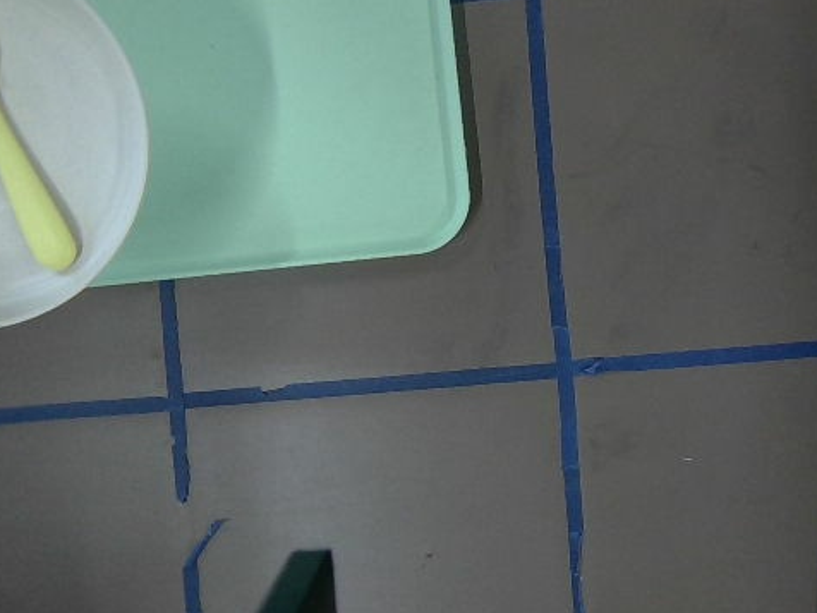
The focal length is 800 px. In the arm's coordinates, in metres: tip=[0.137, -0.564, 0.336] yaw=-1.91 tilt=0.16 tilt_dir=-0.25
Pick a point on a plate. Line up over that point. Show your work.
Plate: pixel (90, 122)
Going straight down, the gripper lands at: (546, 400)
Offset right in the picture ≈ -0.273 m
Offset up in the picture ≈ 0.174 m
Picture right, in the arm's axes = (cos(yaw), sin(yaw)) = (cos(-1.91), sin(-1.91)) = (-0.333, -0.943)
Picture up, in the arm's axes = (-sin(yaw), cos(yaw)) = (0.943, -0.333)
Move = offset right × picture right + offset up × picture up = -0.273 × (-0.333, -0.943) + 0.174 × (0.943, -0.333) = (0.255, 0.199) m
New position = tip + move = (0.137, -0.564) + (0.255, 0.199) = (0.392, -0.365) m
Distance to move = √(0.255² + 0.199²) = 0.323 m
Lined up already (within 0.02 m)? 0.323 ≥ 0.02, so no
